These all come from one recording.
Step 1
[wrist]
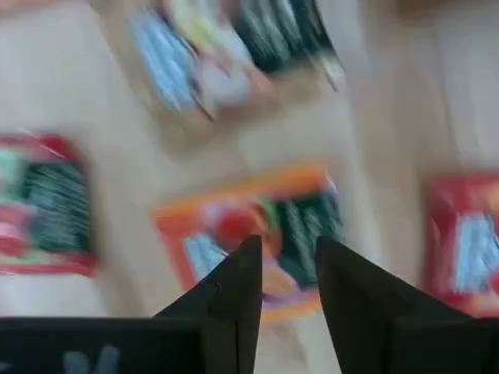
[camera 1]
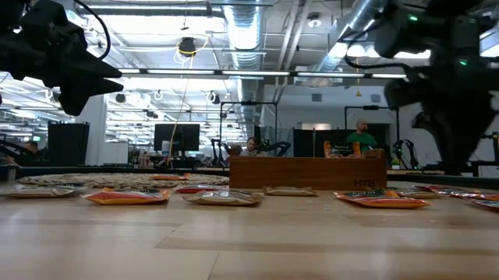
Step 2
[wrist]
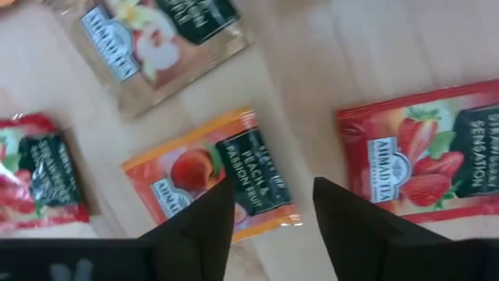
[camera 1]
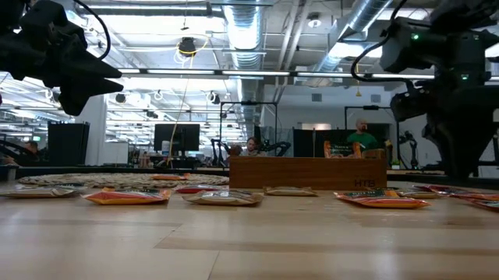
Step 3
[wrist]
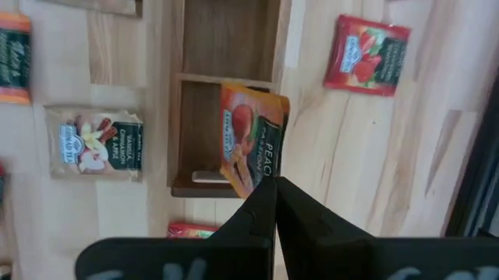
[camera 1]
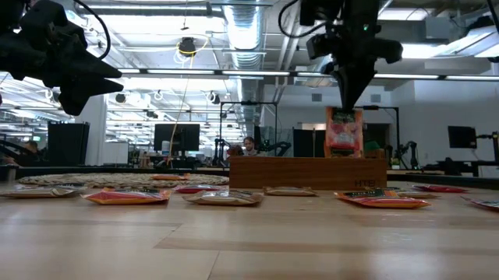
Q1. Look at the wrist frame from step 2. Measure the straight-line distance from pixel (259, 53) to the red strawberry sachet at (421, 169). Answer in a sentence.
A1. The actual distance between pixel (259, 53) and the red strawberry sachet at (421, 169) is close to 3.6 inches.

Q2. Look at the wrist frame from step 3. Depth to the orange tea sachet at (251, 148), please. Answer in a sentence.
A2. As far as I can tell, the orange tea sachet at (251, 148) is 5.1 inches from the camera.

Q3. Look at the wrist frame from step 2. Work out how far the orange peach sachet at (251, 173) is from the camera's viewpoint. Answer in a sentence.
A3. In camera coordinates, the orange peach sachet at (251, 173) has a depth of 5.0 inches.

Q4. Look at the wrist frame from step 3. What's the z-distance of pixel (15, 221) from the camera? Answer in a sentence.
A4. Looking through the camera, pixel (15, 221) is about 8.7 inches away.

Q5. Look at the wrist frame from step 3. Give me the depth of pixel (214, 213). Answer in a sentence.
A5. Along the camera's viewing axis, pixel (214, 213) is 10.0 inches out.

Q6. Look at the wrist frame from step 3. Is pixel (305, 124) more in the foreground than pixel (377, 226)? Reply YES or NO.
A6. YES

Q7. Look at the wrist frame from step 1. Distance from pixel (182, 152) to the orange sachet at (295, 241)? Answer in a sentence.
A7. The distance separating the orange sachet at (295, 241) and pixel (182, 152) is roughly 2.3 inches.

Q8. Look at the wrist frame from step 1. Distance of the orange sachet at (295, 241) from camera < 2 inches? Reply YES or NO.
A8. NO

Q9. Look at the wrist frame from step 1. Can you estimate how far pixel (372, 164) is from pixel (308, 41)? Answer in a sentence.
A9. Taking depth into account, pixel (308, 41) and pixel (372, 164) are 2.1 inches apart.

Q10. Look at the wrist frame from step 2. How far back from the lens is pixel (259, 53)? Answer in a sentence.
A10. Seen from the camera, pixel (259, 53) lies at a depth of 4.5 inches.

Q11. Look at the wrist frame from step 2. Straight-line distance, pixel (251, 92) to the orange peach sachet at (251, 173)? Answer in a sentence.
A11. The distance of pixel (251, 92) from the orange peach sachet at (251, 173) is about 1.6 inches.

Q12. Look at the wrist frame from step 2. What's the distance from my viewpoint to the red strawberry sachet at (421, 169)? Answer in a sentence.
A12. The estimated depth of the red strawberry sachet at (421, 169) from the camera is 4.5 inches.

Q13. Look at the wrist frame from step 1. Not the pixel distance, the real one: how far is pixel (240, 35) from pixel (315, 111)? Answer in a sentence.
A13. The straight-line distance between pixel (240, 35) and pixel (315, 111) is 1.5 inches.

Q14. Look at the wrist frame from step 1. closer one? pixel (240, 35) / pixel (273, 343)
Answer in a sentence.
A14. Measured from the camera, the closer of pixel (240, 35) and pixel (273, 343) is pixel (240, 35).

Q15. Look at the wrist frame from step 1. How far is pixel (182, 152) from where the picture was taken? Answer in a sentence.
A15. As far as I can tell, pixel (182, 152) is 5.4 inches from the camera.

